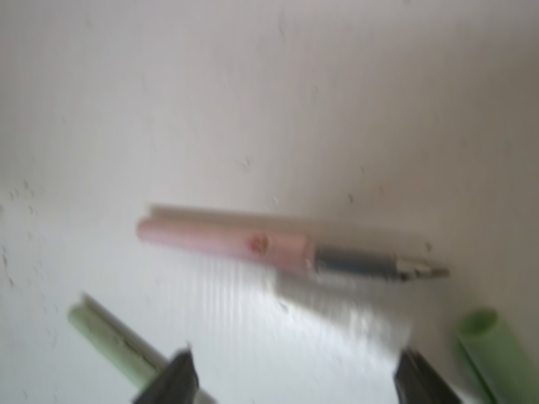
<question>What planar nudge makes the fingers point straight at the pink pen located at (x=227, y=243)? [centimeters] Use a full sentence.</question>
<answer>Depth aside, aligning with the pink pen located at (x=227, y=243) needs a move of 2.4 centimeters left and 2.2 centimeters up.</answer>
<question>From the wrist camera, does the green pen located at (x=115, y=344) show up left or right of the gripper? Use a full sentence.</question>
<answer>Horizontally, the green pen located at (x=115, y=344) is offset from the gripper to the left.</answer>
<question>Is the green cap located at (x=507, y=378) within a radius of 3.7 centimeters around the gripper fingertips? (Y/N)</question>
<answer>N</answer>
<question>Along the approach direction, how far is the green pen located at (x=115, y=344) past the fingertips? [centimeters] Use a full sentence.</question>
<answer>Projected onto the approach axis, the distance from the fingertips to the green pen located at (x=115, y=344) comes to 4.3 centimeters.</answer>
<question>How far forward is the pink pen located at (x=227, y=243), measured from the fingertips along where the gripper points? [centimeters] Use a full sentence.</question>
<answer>The remaining forward travel before the fingers are even with the pink pen located at (x=227, y=243) is 3.2 centimeters.</answer>
